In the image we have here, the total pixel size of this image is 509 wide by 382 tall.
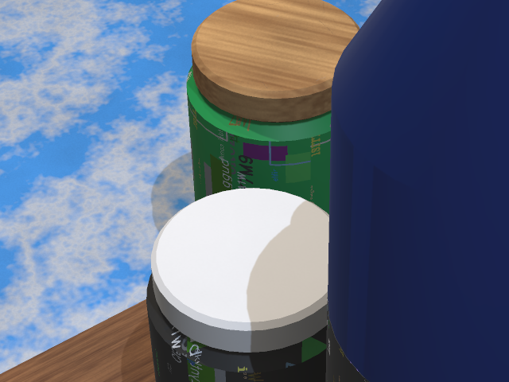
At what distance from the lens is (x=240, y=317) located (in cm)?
44.7

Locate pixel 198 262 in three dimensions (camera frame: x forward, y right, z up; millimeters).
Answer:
(466, -19, -25)

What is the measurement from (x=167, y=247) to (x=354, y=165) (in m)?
0.161

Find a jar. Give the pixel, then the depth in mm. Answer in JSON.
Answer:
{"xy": [241, 290], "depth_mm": 456}

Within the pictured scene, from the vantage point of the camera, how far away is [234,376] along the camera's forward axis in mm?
457

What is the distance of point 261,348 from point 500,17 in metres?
0.191

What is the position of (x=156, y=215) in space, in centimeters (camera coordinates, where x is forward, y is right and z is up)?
(63.9, -4.7, -1.2)

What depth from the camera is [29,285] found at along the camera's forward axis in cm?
60.8

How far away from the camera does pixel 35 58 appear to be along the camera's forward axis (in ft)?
2.403

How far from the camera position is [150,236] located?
62.9 centimetres

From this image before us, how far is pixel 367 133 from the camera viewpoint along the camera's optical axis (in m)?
0.315

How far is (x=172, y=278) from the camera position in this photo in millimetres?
461

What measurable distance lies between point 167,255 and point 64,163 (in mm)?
213

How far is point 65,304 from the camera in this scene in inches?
23.57

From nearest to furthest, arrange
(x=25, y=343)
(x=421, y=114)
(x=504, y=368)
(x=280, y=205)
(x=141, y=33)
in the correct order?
(x=421, y=114)
(x=504, y=368)
(x=280, y=205)
(x=25, y=343)
(x=141, y=33)

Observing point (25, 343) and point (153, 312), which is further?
point (25, 343)

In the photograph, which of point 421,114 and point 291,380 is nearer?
point 421,114

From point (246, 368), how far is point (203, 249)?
45 mm
